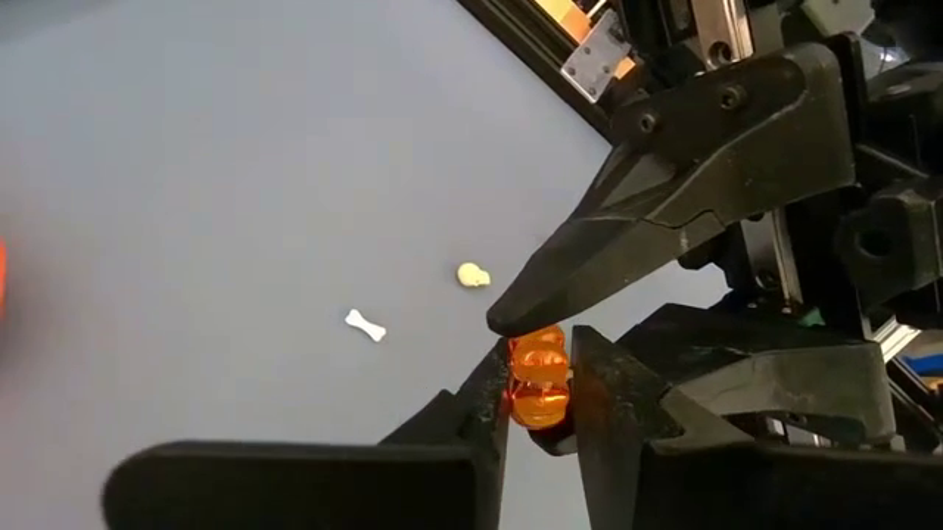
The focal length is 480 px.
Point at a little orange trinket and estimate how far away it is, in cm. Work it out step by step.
Position in the image: (538, 379)
Opposite edges: (539, 330), (539, 430)
Apparent size = 430 - 330 = 100 px
Physical size ≈ 2.1 cm
Depth = focal length × physical size / apparent size = 480 × 2.1 / 100 = 10.1 cm
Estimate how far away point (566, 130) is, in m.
0.484
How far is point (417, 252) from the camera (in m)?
0.339
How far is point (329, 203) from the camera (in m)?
0.319
